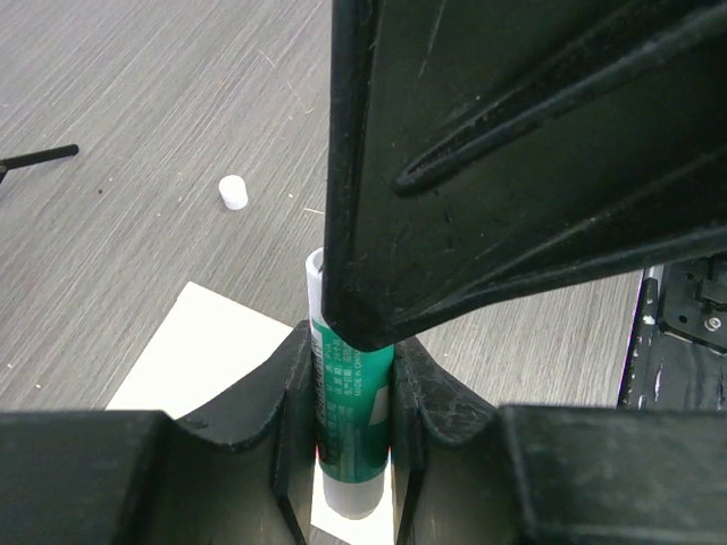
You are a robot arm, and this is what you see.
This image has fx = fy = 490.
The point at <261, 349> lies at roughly 35.1 centimetres from the camera.
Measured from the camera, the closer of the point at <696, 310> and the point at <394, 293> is the point at <394, 293>.
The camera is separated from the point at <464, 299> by 8.0 centimetres.
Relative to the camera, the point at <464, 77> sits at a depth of 6.0 centimetres.
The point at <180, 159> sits 42.2 centimetres from the camera.
